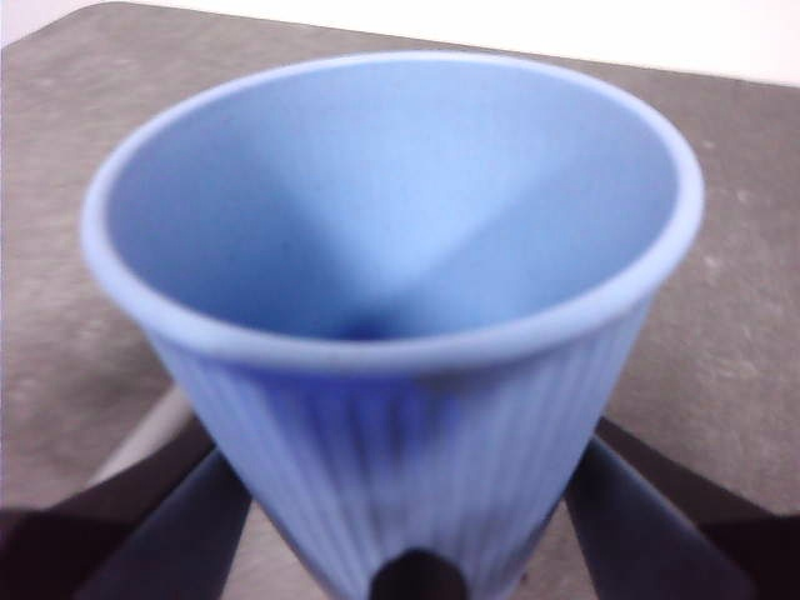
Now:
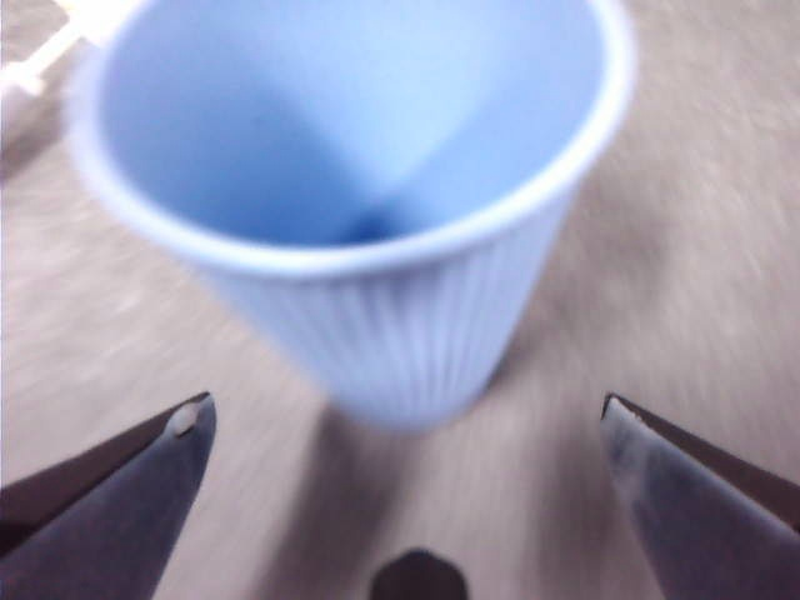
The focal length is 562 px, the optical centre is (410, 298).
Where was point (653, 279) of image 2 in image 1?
hidden
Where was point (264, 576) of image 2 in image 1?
on the gripper
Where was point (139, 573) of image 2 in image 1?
on the gripper
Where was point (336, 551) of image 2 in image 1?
on the gripper
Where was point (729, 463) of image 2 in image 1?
on the gripper
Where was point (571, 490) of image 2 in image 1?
out of view
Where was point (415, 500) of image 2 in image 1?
out of view
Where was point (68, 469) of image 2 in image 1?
on the gripper
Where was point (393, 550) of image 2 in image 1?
out of view
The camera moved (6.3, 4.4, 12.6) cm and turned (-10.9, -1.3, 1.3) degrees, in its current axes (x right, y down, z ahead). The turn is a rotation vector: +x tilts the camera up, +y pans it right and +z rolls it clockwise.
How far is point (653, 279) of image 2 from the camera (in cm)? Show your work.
Same point in image 1: hidden, so can't triangulate
Depth by eye ≈ 18.3 cm
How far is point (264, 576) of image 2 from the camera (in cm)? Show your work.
Same point in image 1: it moves with the camera, so can't triangulate
Depth by eye ≈ 5.3 cm
